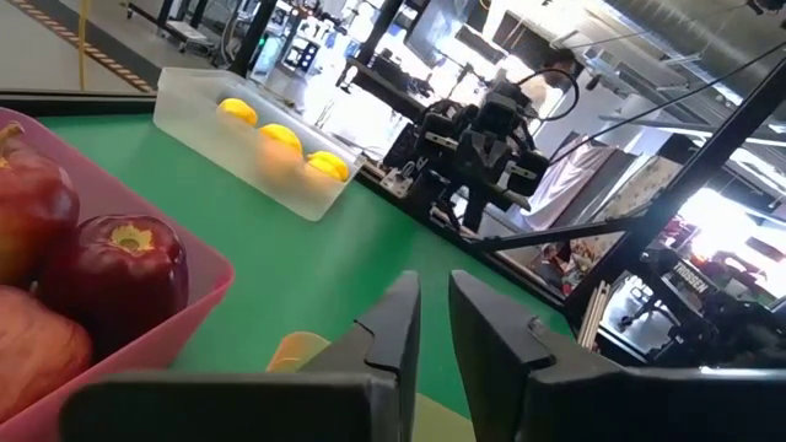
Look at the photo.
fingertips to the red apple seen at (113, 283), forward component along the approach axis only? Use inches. 3
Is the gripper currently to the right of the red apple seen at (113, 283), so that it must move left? yes
